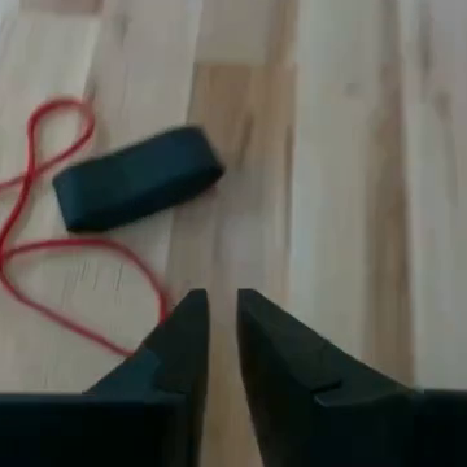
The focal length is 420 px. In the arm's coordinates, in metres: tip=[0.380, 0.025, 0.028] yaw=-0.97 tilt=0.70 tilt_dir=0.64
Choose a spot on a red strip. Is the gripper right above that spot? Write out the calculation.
Red strip: at (5, 252)
Where the gripper would land: (221, 330)
Error right in the picture ≈ -0.078 m
Error up in the picture ≈ 0.027 m
Picture right, in the arm's axes = (cos(yaw), sin(yaw)) = (cos(-0.97), sin(-0.97)) = (0.565, -0.825)
Picture up, in the arm's axes = (-sin(yaw), cos(yaw)) = (0.825, 0.565)
Move = error right × picture right + error up × picture up = -0.078 × (0.565, -0.825) + 0.027 × (0.825, 0.565) = (-0.022, 0.080) m
New position = tip + move = (0.380, 0.025) + (-0.022, 0.080) = (0.358, 0.105) m
Distance to move = √((-0.022)² + 0.080²) = 0.083 m
Lined up (within 0.02 m)? 0.083 ≥ 0.02, so no
